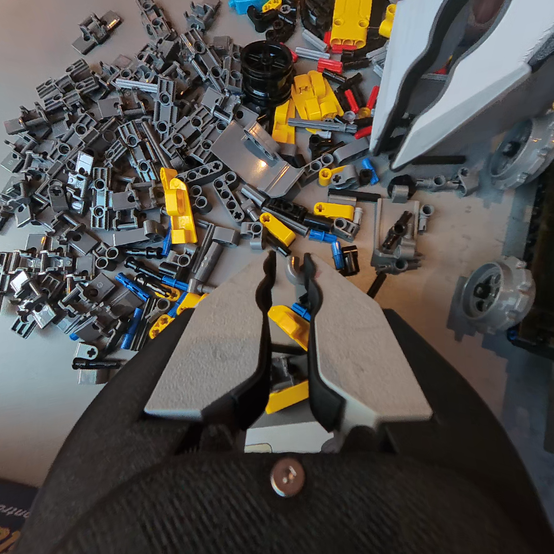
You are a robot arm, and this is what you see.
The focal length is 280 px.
how far between the grey counter at (65,399) and the black wheel at (267,69)
a) 22 cm
b) 6 cm
c) 9 cm
d) 14 cm
a
what depth is the black wheel at (267,69) at
a) 17 cm
b) 10 cm
a
Work out how far the grey counter at (65,399) is from the camera's viewpoint.
a) 32 cm
b) 17 cm
b
